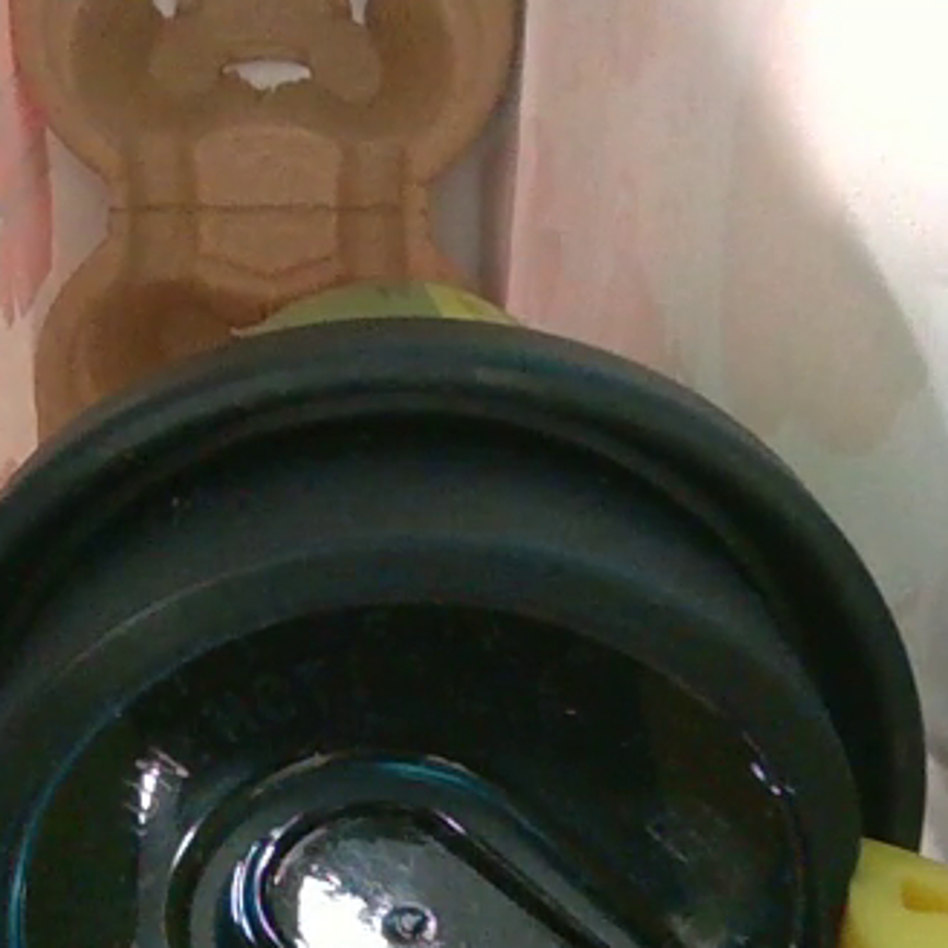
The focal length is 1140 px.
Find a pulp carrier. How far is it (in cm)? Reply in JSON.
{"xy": [250, 119], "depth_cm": 26.3}
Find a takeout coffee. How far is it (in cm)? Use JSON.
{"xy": [394, 784], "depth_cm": 7.8}
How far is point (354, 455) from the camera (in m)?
0.081
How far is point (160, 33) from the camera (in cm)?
25.9
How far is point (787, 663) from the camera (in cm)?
7.8
